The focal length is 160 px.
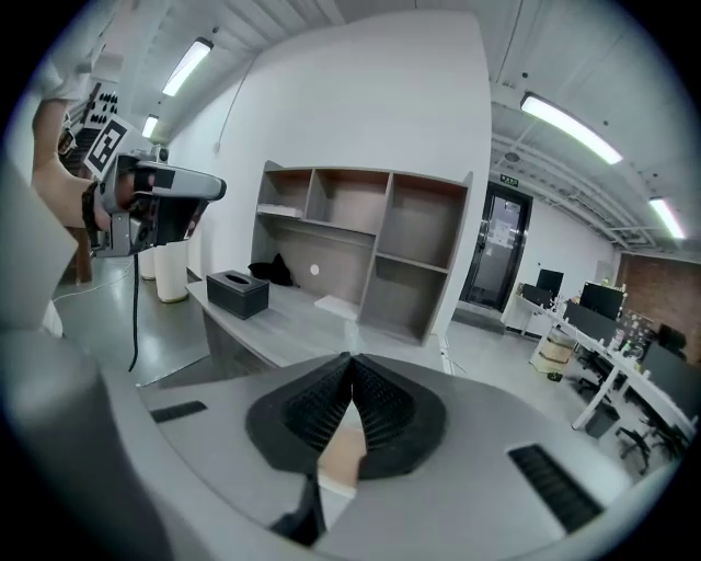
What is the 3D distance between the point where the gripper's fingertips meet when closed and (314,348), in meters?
0.380

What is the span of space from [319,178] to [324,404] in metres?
0.742

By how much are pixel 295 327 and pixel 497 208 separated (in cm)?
391.2

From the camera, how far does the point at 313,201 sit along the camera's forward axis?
0.646 meters

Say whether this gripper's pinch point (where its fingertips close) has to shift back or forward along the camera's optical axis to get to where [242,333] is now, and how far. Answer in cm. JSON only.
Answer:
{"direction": "forward", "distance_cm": 30.4}

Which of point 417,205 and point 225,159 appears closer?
point 417,205

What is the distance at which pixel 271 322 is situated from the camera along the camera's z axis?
1.639 ft

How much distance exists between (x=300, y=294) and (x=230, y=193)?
0.998 metres

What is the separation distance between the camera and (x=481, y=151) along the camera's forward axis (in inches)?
18.38

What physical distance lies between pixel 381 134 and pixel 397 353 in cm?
87.0

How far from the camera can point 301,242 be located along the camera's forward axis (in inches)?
32.01

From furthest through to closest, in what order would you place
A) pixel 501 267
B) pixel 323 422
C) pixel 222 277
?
pixel 501 267 → pixel 222 277 → pixel 323 422

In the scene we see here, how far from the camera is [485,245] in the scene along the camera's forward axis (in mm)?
2751

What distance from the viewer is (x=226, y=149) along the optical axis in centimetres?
97.3

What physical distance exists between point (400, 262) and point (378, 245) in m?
0.154

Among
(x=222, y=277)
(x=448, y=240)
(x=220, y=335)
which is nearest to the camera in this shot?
(x=222, y=277)

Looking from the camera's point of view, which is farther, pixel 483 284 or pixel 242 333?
pixel 483 284

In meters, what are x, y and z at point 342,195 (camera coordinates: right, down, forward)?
(-0.052, -0.356, 0.702)

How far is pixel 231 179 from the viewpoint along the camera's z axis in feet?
3.207

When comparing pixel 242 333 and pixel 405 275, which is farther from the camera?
pixel 405 275

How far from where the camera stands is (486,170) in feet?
1.564

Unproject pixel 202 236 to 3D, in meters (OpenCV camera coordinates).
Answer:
(-1.470, -0.373, 1.249)

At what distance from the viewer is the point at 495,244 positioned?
104.96 inches

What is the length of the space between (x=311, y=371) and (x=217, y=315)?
565 mm

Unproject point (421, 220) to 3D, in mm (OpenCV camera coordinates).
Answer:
(264, -212, 607)

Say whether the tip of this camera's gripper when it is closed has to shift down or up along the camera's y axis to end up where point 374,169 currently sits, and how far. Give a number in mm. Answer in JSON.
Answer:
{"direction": "up", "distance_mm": 418}

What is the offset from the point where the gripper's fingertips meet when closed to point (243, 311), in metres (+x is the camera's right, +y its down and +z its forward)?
(-0.340, 0.064, 0.353)
